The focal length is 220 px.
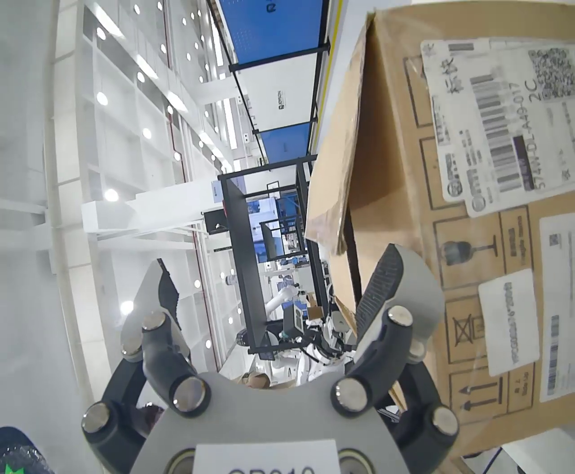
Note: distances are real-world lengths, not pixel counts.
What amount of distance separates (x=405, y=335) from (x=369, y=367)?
0.016 meters

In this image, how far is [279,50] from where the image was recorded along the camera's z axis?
2.265 metres

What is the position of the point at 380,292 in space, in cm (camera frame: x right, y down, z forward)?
(3.9, 2.1, 8.8)

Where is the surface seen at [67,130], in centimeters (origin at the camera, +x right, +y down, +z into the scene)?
(-305.4, -157.9, 281.3)

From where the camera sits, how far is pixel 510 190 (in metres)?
0.095

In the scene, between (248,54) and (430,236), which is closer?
(430,236)

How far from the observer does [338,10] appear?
1.867m

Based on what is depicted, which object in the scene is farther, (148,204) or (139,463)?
(148,204)

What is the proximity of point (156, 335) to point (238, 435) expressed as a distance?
0.041 meters

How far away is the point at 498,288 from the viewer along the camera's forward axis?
101 mm

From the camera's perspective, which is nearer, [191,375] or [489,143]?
[191,375]

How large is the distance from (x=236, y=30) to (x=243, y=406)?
2879 millimetres

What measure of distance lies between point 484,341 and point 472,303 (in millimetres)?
21

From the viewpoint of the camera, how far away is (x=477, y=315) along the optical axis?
0.339ft

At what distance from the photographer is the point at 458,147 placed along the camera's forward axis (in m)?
0.096

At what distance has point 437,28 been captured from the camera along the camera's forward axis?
90mm

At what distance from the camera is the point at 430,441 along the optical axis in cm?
6.1

